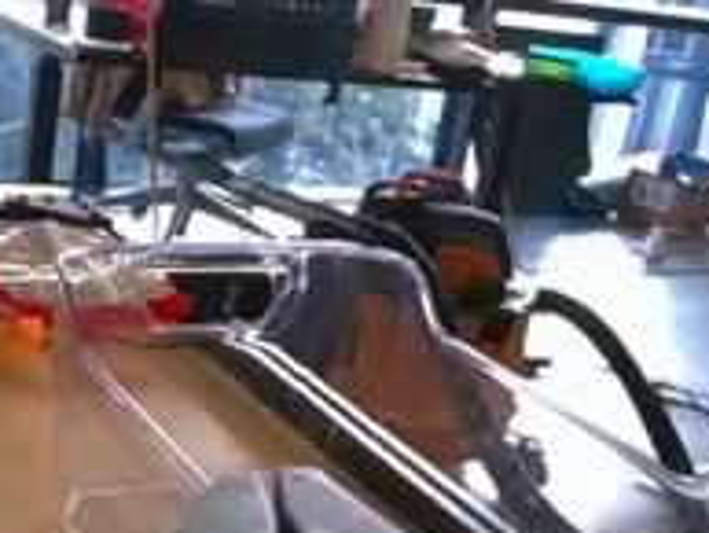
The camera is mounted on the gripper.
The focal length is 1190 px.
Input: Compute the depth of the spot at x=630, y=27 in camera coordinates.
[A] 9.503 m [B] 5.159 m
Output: B
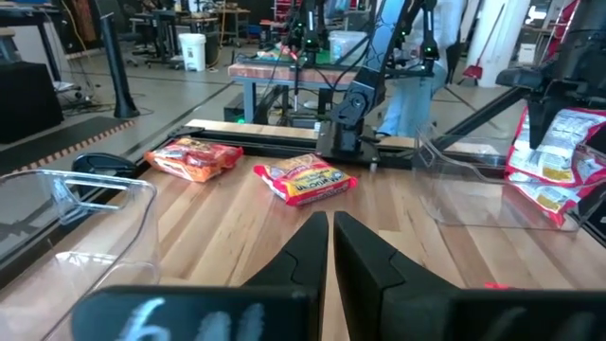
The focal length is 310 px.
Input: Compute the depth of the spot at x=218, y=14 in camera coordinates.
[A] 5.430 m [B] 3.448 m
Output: A
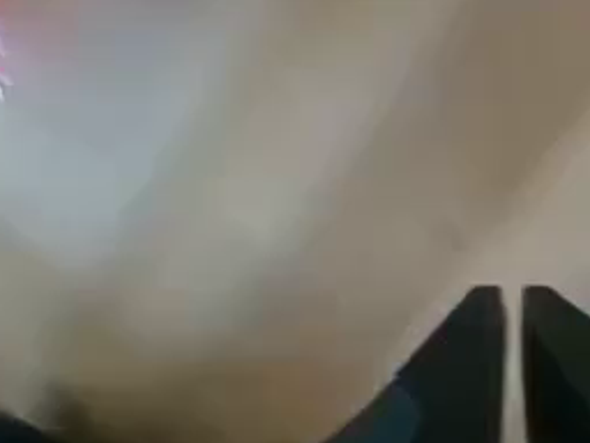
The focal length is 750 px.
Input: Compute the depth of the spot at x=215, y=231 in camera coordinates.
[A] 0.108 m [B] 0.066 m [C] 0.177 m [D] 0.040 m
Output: C
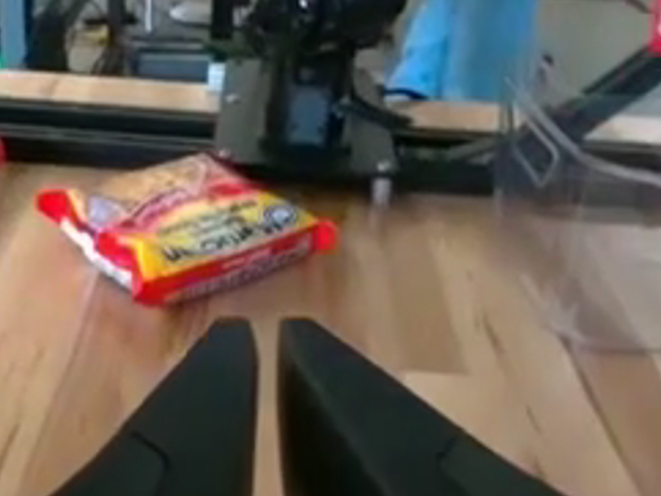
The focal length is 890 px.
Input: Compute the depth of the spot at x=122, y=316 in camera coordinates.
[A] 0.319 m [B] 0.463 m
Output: B
